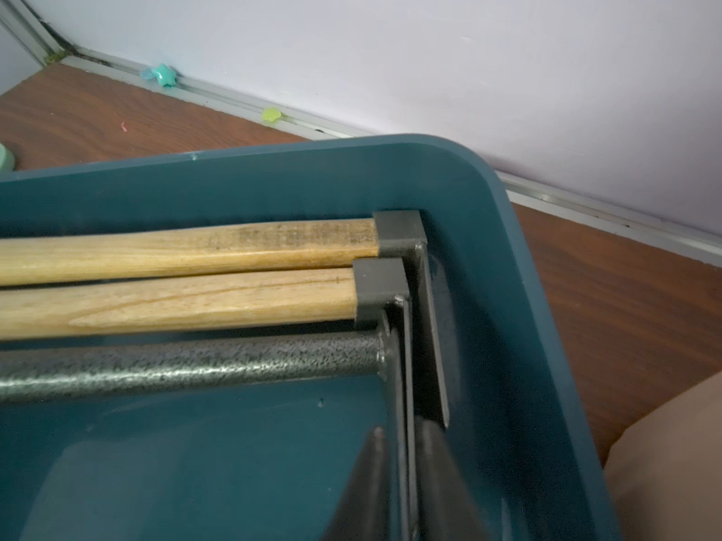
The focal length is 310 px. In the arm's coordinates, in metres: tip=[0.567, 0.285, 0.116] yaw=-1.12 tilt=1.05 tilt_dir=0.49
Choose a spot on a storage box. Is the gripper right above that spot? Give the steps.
Storage box: at (271, 181)
Where the gripper would land: (411, 464)
Gap right in the image ≈ -0.082 m
Gap up in the image ≈ 0.135 m
Image right, in the arm's axes = (cos(yaw), sin(yaw)) = (cos(-1.12), sin(-1.12)) = (0.436, -0.900)
Image up, in the arm's axes = (-sin(yaw), cos(yaw)) = (0.900, 0.436)
Move = gap right × image right + gap up × image up = -0.082 × (0.436, -0.900) + 0.135 × (0.900, 0.436) = (0.086, 0.133) m
Goal = tip + move = (0.567, 0.285) + (0.086, 0.133) = (0.653, 0.418) m
Length of the move = √(0.086² + 0.133²) = 0.158 m
Lined up (within 0.02 m)? 0.158 ≥ 0.02, so no
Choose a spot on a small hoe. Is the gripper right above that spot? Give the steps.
Small hoe: at (151, 367)
Where the gripper would land: (411, 464)
Gap right in the image ≈ -0.121 m
Gap up in the image ≈ 0.033 m
Image right, in the arm's axes = (cos(yaw), sin(yaw)) = (cos(-1.12), sin(-1.12)) = (0.436, -0.900)
Image up, in the arm's axes = (-sin(yaw), cos(yaw)) = (0.900, 0.436)
Move = gap right × image right + gap up × image up = -0.121 × (0.436, -0.900) + 0.033 × (0.900, 0.436) = (-0.023, 0.123) m
Goal = tip + move = (0.567, 0.285) + (-0.023, 0.123) = (0.544, 0.408) m
Length of the move = √((-0.023)² + 0.123²) = 0.125 m
Lined up (within 0.02 m)? 0.125 ≥ 0.02, so no
